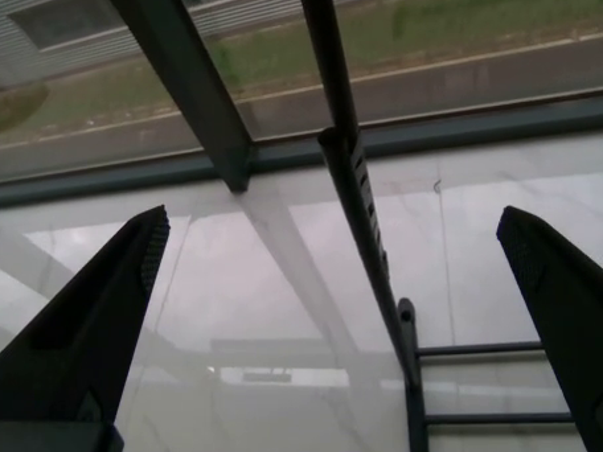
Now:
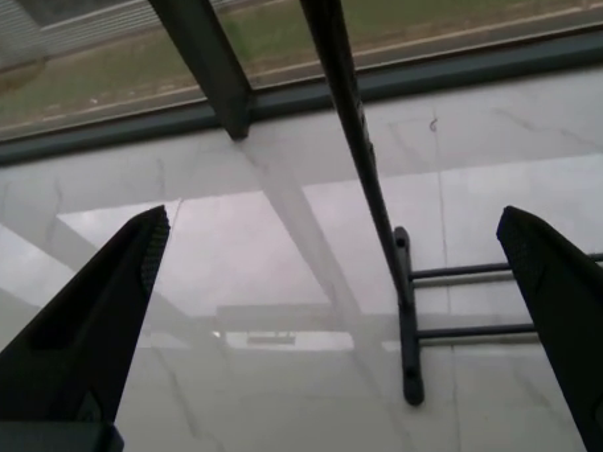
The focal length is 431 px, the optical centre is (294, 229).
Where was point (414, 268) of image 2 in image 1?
[420, 345]
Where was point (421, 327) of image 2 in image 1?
[429, 410]
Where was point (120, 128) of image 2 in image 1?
[117, 175]
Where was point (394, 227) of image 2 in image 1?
[397, 297]
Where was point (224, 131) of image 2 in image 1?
[222, 183]
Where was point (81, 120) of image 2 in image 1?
[76, 165]
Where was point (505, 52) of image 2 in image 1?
[509, 112]
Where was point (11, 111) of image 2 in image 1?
[5, 154]
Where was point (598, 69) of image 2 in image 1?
[602, 133]
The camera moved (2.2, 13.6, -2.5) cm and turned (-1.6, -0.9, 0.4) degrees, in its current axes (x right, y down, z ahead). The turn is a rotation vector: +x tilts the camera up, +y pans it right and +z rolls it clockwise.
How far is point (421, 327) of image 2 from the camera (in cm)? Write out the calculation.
In image 1: (429, 410)
Lens distortion: small
With the camera's turn undone = (429, 410) rotated by (1.6, 0.9, -0.4) degrees = (436, 396)
Disparity in y = 396 - 327 = 69 px
Pixels from centre = 396 - 229 = 167 px
Depth = (focal length * move down - pixels from centre * move ahead) / disparity = (431 * 13.6 - 167 * (-2.5)) / 69 = (5861.6 - (-417.5)) / 69 = 6279.1 / 69 = 91.0 cm
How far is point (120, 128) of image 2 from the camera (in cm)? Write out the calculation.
In image 1: (117, 175)
Lens distortion: small
With the camera's turn undone = (117, 175) rotated by (1.6, 0.9, -0.4) degrees = (124, 164)
Disparity in y = 164 - 128 = 36 px
Pixels from centre = 164 - 229 = -65 px
Depth = (focal length * move down - pixels from centre * move ahead) / disparity = (431 * 13.6 - (-65) * (-2.5)) / 36 = (5861.6 - 162.5) / 36 = 5699.1 / 36 = 158.3 cm
